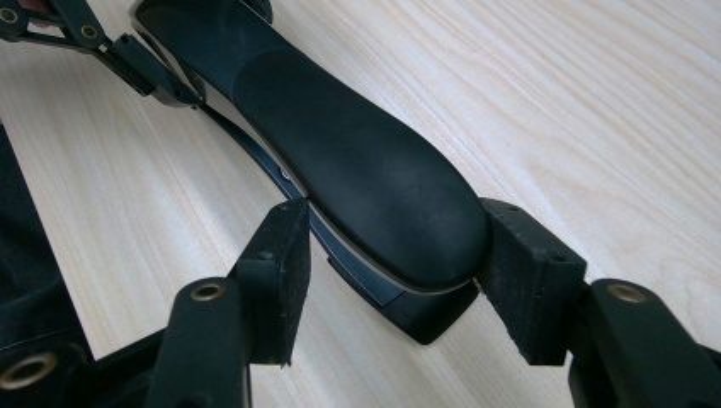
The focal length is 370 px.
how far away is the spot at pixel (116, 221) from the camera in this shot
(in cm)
21.1 centimetres
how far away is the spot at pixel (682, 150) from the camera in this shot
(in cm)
19.2 centimetres
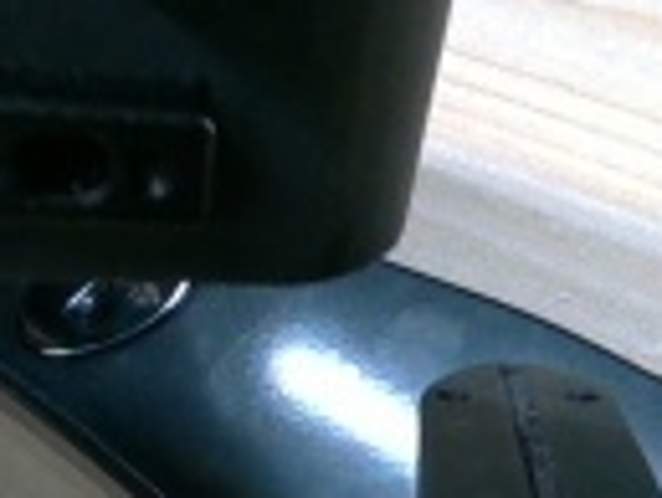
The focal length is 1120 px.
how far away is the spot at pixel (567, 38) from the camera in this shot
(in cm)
19.3 centimetres
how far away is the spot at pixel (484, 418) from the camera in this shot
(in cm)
9.1 centimetres
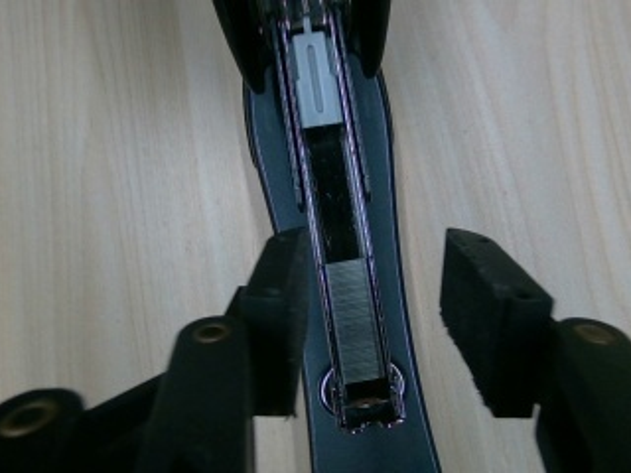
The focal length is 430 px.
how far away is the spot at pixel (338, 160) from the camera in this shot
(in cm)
13.0 centimetres
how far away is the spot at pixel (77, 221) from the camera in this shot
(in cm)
17.0 centimetres
